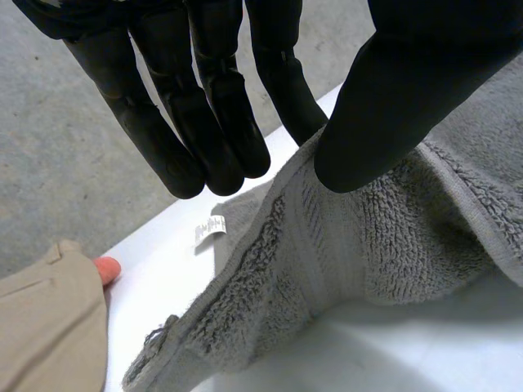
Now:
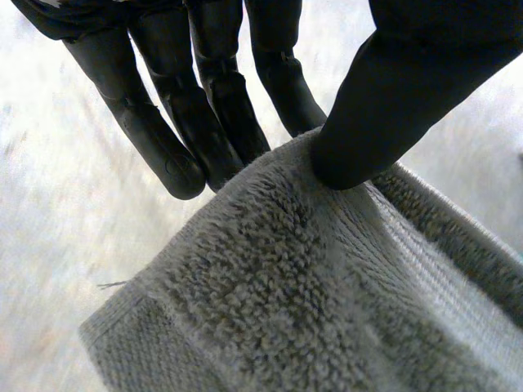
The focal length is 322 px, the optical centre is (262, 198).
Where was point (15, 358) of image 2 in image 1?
out of view
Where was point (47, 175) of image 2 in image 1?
out of view
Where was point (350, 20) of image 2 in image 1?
out of view
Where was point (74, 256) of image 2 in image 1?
out of view
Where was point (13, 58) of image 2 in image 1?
out of view
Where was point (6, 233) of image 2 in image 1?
out of view
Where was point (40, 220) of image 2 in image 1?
out of view
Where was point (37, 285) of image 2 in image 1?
out of view
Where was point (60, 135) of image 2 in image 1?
out of view
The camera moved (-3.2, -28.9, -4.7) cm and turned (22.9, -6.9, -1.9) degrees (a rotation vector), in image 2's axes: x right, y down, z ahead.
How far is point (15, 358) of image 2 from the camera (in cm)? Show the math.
Match in image 1: out of view, so can't triangulate
Depth by eye ≈ 53.7 cm
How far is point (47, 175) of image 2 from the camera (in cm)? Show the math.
Match in image 1: out of view, so can't triangulate
Depth by eye ≈ 58.8 cm
